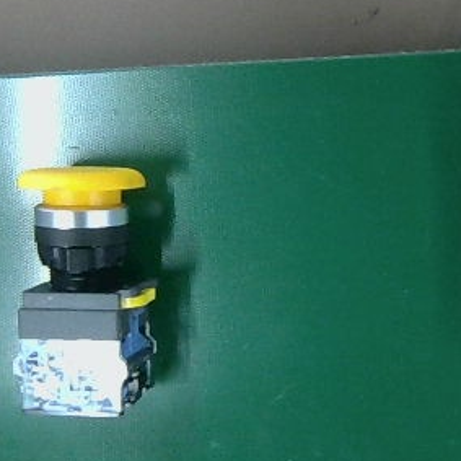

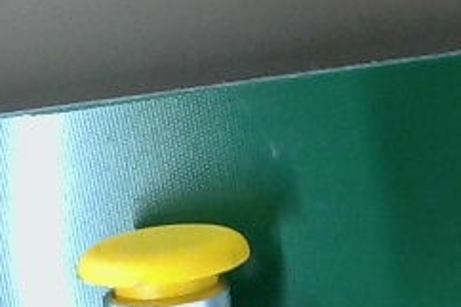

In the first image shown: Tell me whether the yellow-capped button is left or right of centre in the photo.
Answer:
left
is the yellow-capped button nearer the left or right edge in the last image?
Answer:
left
